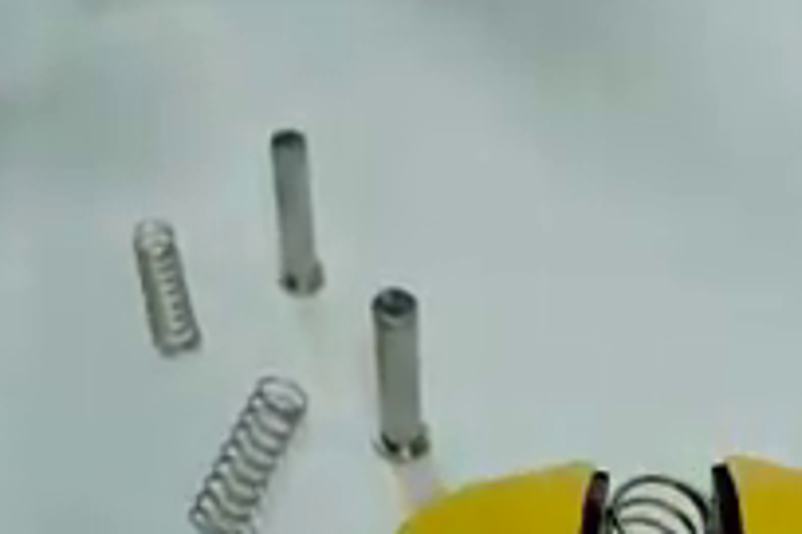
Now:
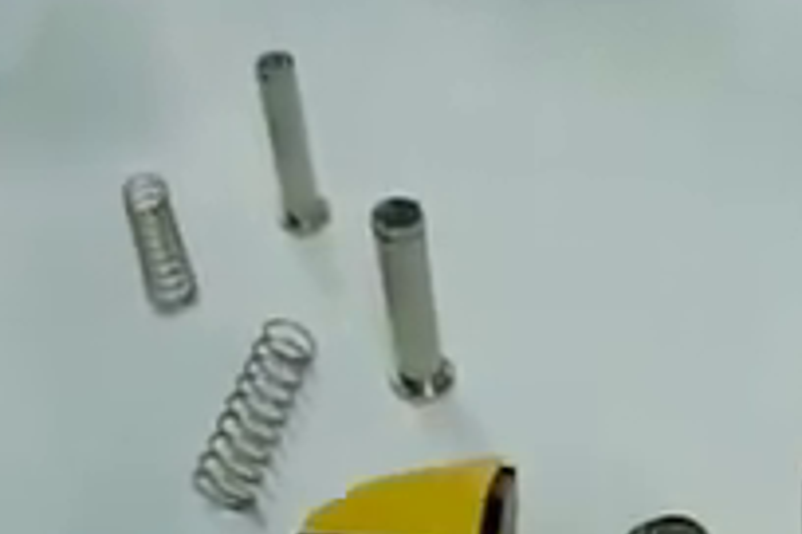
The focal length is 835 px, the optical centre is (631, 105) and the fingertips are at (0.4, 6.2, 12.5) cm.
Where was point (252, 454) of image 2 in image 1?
[243, 495]
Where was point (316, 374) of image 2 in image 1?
[305, 428]
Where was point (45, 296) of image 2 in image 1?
[55, 325]
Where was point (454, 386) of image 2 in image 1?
[429, 451]
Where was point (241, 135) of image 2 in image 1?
[248, 190]
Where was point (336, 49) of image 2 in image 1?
[344, 110]
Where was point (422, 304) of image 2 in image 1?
[408, 379]
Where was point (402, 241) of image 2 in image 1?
[398, 328]
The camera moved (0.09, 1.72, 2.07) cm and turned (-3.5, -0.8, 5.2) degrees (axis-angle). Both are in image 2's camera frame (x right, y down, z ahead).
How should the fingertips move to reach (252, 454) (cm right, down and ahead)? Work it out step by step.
In image 1: (243, 495)
Lens distortion: too large to triangulate
Depth: about 17.6 cm
Right of the camera: about -9.3 cm
Down from the camera: about 8.6 cm
Offset = (right, down, depth) - fingertips = (-9.3, 8.6, 17.6) - (0.4, 6.2, 12.5) = (-9.7, 2.4, 5.1) cm
Between the fingers? no
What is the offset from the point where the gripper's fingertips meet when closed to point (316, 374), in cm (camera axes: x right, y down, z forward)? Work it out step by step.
In image 1: (305, 428)
Lens distortion: too large to triangulate
Depth: about 20.1 cm
Right of the camera: about -8.3 cm
Down from the camera: about 7.1 cm
Offset = (right, down, depth) - fingertips = (-8.3, 7.1, 20.1) - (0.4, 6.2, 12.5) = (-8.7, 0.9, 7.6) cm
Between the fingers? no
